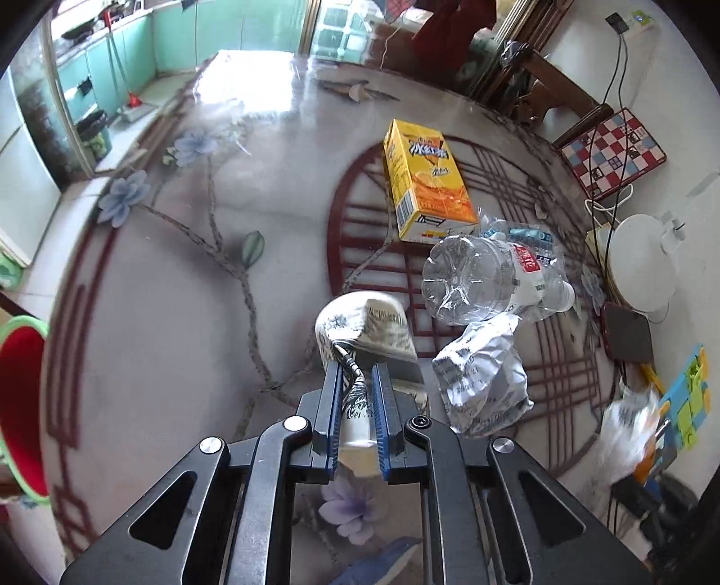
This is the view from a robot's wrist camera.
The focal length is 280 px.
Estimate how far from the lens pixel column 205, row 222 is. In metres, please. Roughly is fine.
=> About 0.18 metres from the camera.
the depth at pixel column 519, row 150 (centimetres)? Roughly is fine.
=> About 39 centimetres from the camera.
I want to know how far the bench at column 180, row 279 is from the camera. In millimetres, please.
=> About 163 millimetres.
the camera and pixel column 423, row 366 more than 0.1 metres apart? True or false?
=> true
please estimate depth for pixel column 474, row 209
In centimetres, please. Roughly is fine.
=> 27 centimetres from the camera.
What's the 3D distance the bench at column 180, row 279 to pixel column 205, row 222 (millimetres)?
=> Approximately 50 millimetres.
